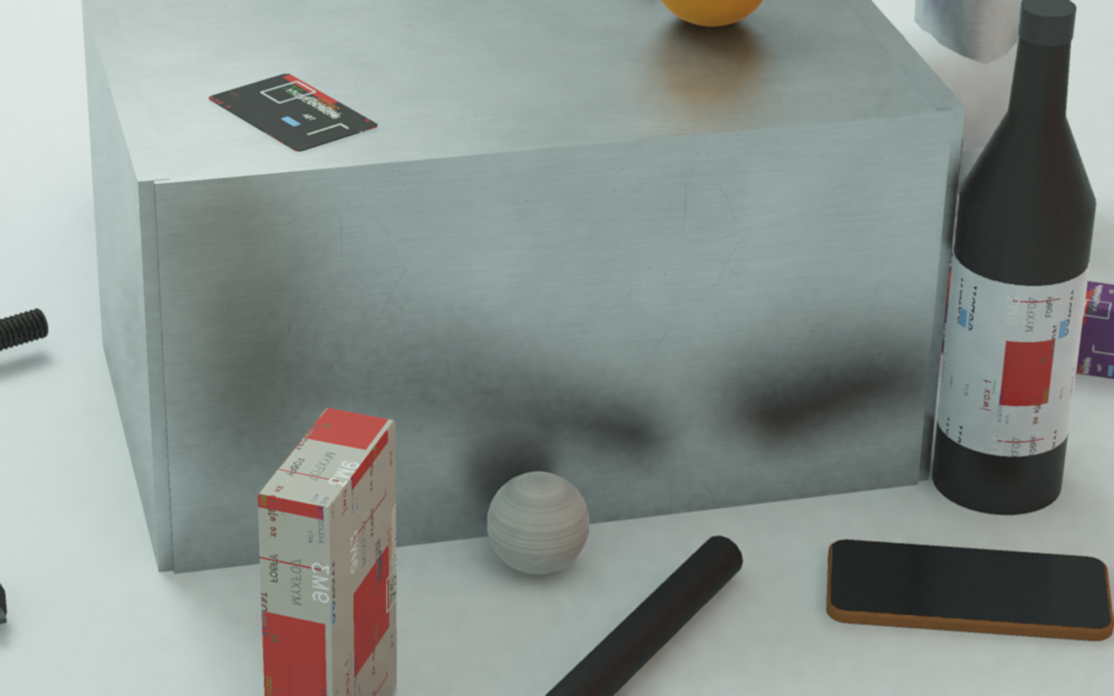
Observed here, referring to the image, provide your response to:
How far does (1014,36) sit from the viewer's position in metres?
1.97

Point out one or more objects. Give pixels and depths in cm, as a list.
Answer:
- ball (538, 523): 162.5 cm
- card (292, 112): 161.1 cm

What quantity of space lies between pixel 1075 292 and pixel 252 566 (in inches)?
18.99

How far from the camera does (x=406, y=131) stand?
1595 millimetres

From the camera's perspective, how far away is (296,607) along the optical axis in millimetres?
1442

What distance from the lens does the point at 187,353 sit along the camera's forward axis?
5.207 feet

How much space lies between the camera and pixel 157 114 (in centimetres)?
160.7

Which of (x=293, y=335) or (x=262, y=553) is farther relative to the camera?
(x=293, y=335)

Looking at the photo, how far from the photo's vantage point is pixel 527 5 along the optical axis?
5.736ft

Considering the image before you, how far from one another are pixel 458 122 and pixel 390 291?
9.8 cm

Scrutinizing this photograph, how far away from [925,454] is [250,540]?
0.40 metres

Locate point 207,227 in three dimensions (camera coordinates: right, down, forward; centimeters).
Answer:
(-18.2, -6.3, 155.4)

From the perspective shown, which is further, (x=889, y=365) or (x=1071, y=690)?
(x=889, y=365)

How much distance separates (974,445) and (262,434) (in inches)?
16.03

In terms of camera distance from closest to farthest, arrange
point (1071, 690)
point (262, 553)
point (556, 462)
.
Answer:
point (262, 553) < point (1071, 690) < point (556, 462)

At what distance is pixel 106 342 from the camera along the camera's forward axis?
1840 mm

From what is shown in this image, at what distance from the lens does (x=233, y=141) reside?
62.21 inches

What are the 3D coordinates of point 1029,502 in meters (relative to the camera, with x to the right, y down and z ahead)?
(0.272, 0.089, 1.722)
